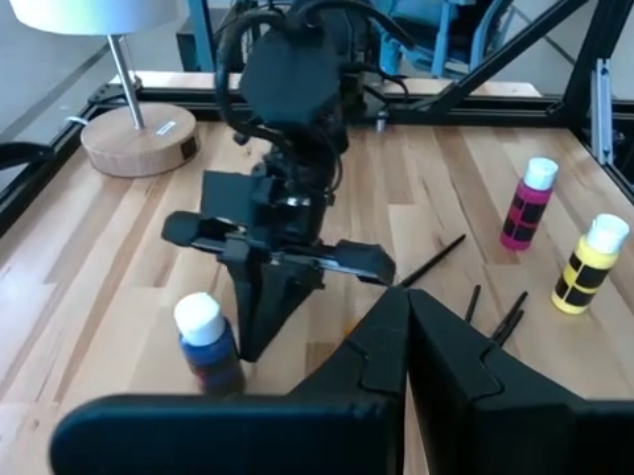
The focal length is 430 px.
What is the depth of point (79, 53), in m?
3.050
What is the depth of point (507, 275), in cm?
43.4
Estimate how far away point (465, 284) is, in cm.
42.2
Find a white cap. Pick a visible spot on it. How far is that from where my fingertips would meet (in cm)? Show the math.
Where the fingertips would meet: pixel (406, 315), depth: about 11.0 cm
White cap: pixel (198, 317), depth: about 25.8 cm
Ahead = object depth - fingertip depth = 25.8 - 11.0 = 14.8 cm
Right of the fingertips: about -11.2 cm
Down from the fingertips: about 2.7 cm
Distance = sqrt(ahead^2 + right^2 + down^2) = sqrt(14.8^2 + (-11.2)^2 + 2.7^2) = 18.8 cm
